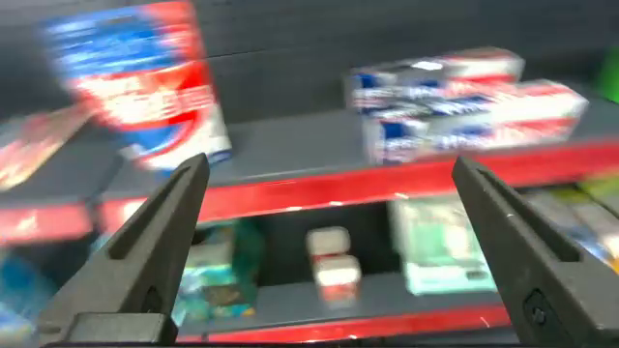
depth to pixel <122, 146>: 46.3 centimeters
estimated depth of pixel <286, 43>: 58.4 centimeters
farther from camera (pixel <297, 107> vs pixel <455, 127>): pixel <297, 107>
